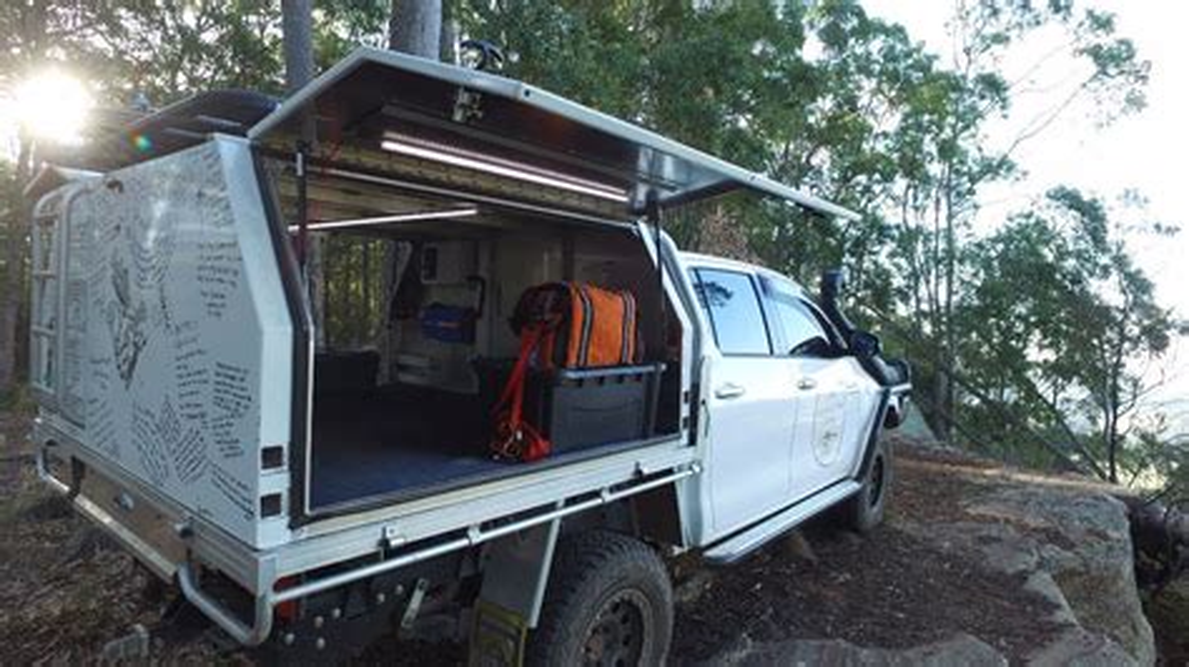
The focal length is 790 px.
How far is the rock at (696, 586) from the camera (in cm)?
448.0
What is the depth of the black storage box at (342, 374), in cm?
472.3
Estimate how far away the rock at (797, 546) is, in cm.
523.4
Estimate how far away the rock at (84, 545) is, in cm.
476.2
